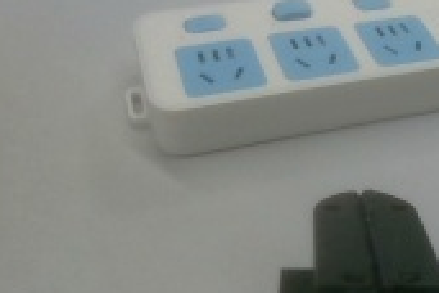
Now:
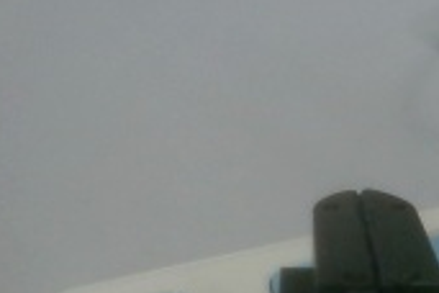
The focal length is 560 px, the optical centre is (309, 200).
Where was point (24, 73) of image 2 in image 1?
out of view
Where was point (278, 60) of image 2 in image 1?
out of view
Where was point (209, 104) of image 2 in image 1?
out of view
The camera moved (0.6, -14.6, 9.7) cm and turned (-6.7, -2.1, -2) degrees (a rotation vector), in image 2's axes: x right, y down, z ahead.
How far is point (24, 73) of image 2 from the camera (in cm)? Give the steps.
In image 1: out of view, so can't triangulate
Estimated depth: about 23.3 cm
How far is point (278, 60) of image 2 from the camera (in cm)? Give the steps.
In image 1: out of view, so can't triangulate
Estimated depth: about 24.6 cm
